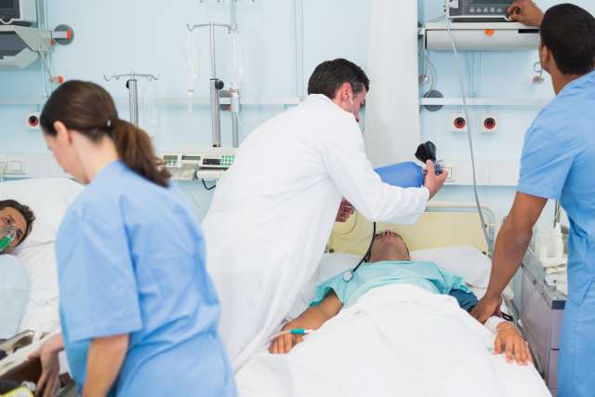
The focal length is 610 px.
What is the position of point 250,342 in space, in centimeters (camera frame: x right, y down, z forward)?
(-14, 44, 185)

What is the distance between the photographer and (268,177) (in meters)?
1.91

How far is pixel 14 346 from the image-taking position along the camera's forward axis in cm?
149

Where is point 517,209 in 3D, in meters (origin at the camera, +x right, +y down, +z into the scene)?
(0.64, 0.03, 1.76)

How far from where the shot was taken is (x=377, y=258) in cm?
256

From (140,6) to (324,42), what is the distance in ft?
3.06

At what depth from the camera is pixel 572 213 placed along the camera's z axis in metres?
1.70

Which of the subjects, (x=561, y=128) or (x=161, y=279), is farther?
(x=561, y=128)

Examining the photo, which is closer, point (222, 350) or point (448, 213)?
point (222, 350)

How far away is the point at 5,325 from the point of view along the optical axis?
202 cm

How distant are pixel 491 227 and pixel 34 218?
194 cm

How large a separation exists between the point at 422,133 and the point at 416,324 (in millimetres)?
1290

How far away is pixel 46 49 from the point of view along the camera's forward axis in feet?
9.82

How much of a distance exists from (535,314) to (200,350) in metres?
1.36

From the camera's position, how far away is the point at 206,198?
3.11 meters

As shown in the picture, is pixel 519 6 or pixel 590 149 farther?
pixel 519 6

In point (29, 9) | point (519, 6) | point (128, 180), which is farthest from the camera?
point (29, 9)

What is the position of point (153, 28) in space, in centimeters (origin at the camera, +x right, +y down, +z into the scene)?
(-71, -84, 300)

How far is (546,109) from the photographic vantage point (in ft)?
5.53

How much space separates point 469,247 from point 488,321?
0.71m

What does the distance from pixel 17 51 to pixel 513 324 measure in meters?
2.45

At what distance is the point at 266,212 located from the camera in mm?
1882

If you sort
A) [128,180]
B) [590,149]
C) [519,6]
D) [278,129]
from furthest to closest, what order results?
[519,6], [278,129], [590,149], [128,180]
